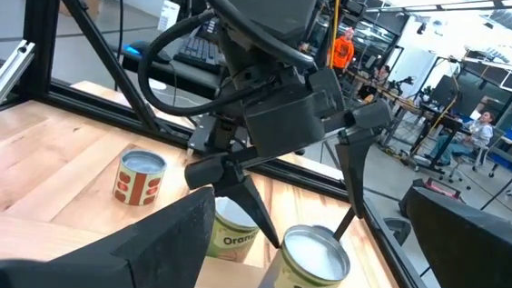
the can @ (307, 272) forward distance from tips along the approach axis (inches)	4
